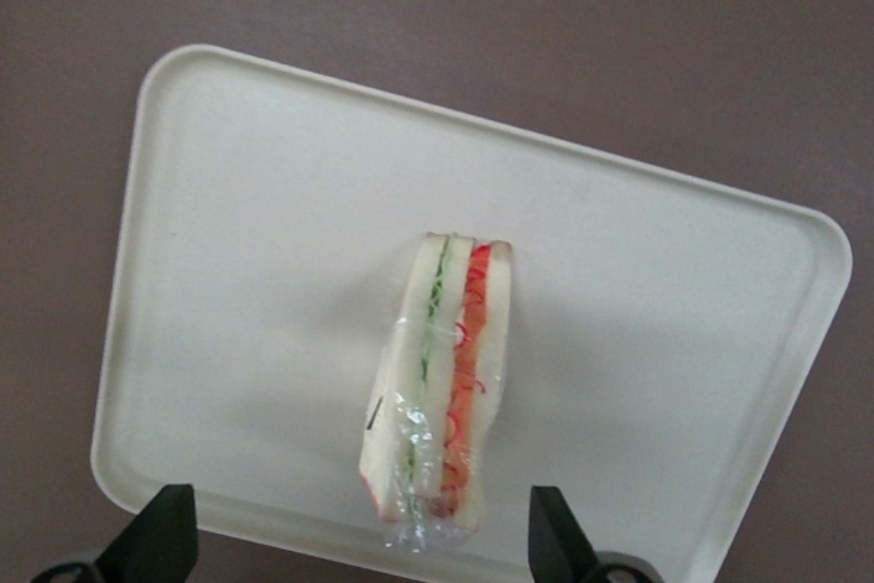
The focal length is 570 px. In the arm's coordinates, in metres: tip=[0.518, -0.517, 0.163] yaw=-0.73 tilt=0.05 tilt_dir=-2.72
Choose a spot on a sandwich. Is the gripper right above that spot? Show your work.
Sandwich: pixel (442, 394)
Spot straight below the gripper: (384, 392)
Offset right in the picture ≈ 0.025 m
Offset up in the picture ≈ 0.001 m
Picture right, in the arm's axes = (cos(yaw), sin(yaw)) = (cos(-0.73), sin(-0.73)) = (0.745, -0.667)
Picture up, in the arm's axes = (-sin(yaw), cos(yaw)) = (0.667, 0.745)
Move = offset right × picture right + offset up × picture up = 0.025 × (0.745, -0.667) + 0.001 × (0.667, 0.745) = (0.019, -0.016) m
Target = tip + move = (0.518, -0.517) + (0.019, -0.016) = (0.537, -0.533) m
Distance to move = √(0.019² + (-0.016)²) = 0.025 m
Lined up (within 0.02 m)? 0.025 ≥ 0.02, so no
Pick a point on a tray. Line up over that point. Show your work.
Tray: pixel (258, 245)
Spot straight below the gripper: (384, 392)
Offset right in the picture ≈ -0.071 m
Offset up in the picture ≈ 0.058 m
Picture right, in the arm's axes = (cos(yaw), sin(yaw)) = (cos(-0.73), sin(-0.73)) = (0.745, -0.667)
Picture up, in the arm's axes = (-sin(yaw), cos(yaw)) = (0.667, 0.745)
Move = offset right × picture right + offset up × picture up = -0.071 × (0.745, -0.667) + 0.058 × (0.667, 0.745) = (-0.014, 0.091) m
Target = tip + move = (0.518, -0.517) + (-0.014, 0.091) = (0.504, -0.426) m
Distance to move = √((-0.014)² + 0.091²) = 0.092 m
Already lined up (within 0.02 m)? 0.092 ≥ 0.02, so no
